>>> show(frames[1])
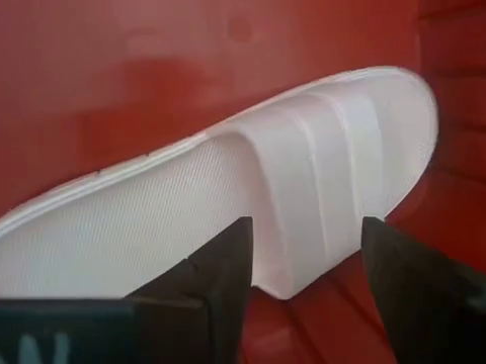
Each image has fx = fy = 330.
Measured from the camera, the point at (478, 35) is 166 millimetres away.
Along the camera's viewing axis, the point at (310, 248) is 158 millimetres out.
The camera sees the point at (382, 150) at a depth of 165 millimetres.
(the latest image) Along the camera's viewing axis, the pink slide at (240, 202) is 166 millimetres out.
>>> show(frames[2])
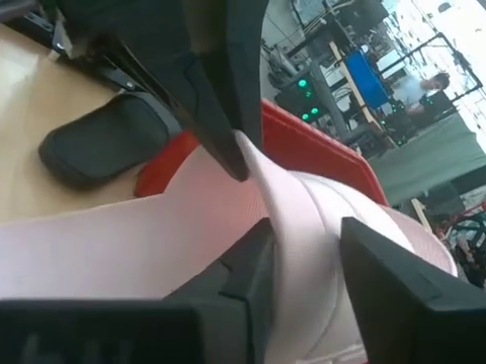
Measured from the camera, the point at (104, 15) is 87 millimetres away.
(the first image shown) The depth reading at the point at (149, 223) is 164 millimetres.
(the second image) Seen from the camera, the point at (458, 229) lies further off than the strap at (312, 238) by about 3145 millimetres.
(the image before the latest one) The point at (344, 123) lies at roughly 148 millimetres from the camera.
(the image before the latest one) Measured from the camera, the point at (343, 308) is 170 millimetres away.
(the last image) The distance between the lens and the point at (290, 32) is 4192 millimetres.
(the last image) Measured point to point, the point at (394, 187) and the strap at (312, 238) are 4619 millimetres apart.
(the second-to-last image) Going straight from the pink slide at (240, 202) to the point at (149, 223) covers 45 millimetres.
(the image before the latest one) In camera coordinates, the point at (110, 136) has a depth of 176 millimetres.
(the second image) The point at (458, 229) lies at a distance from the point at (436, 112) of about 1294 millimetres.
